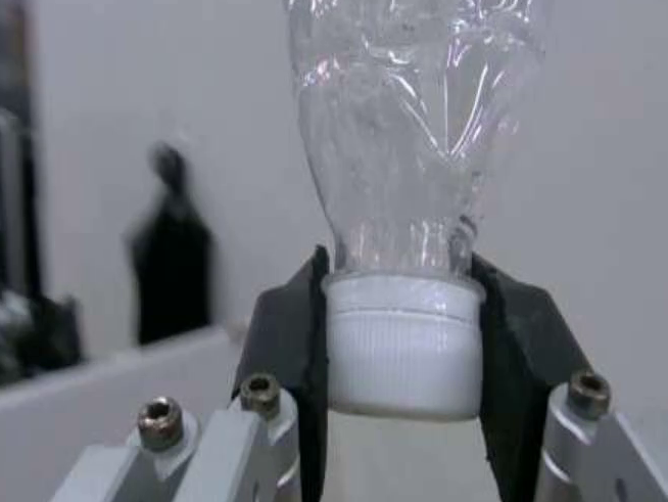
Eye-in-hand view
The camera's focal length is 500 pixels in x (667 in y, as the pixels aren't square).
### Checking: how far is point x=466, y=485 from my camera right now? Tell me briefly.
29.8 inches, roughly.

### In this picture, how far from the camera is point x=117, y=93? Tell me briefly.
It's 51.3 inches away.

### Need depth of point x=49, y=25 from the camera. Tell me briefly.
The depth is 59.5 inches.

### What distance separates point x=261, y=30 from the camera? Tell me briefly.
It's about 38.5 inches away.

### What's the spatial distance between point x=218, y=249 and point x=466, y=485? Tell me briefly.
It's about 25.0 inches.

### From where this photo was taken, how far away is point x=218, y=249? Tell me briefly.
Roughly 43.1 inches from the viewpoint.

### Tell me if point x=397, y=149 is farther away than point x=224, y=107.
no

